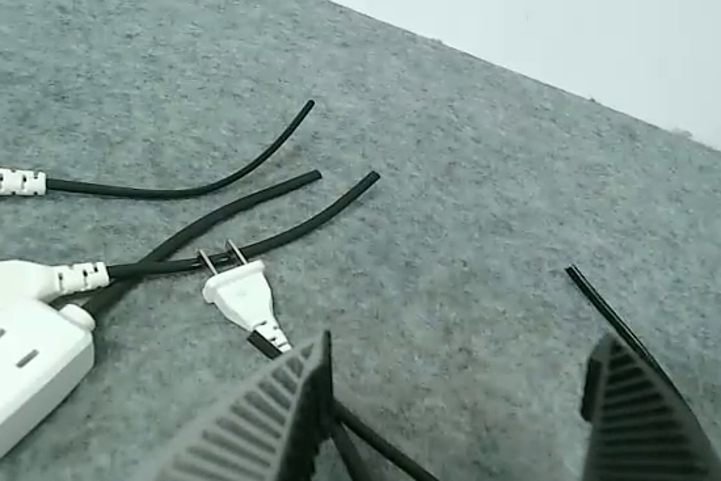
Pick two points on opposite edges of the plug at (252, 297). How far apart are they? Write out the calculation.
Real size ≈ 1.7 cm
Opposite edges: (220, 308), (271, 291)
Size in pixels = √((271 - 220)² + (308 - 291)²) = 54 px
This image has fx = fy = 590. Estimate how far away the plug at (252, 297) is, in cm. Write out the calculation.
Distance from the camera = focal length × real size / size in pixels = 590 × 1.7 / 54 = 18.6 cm
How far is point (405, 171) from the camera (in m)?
0.265
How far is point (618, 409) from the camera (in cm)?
10.3
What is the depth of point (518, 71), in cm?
38.2
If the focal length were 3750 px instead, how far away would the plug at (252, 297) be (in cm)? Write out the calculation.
Distance from the camera = focal length × real size / size in pixels = 3750 × 1.7 / 54 = 118.1 cm
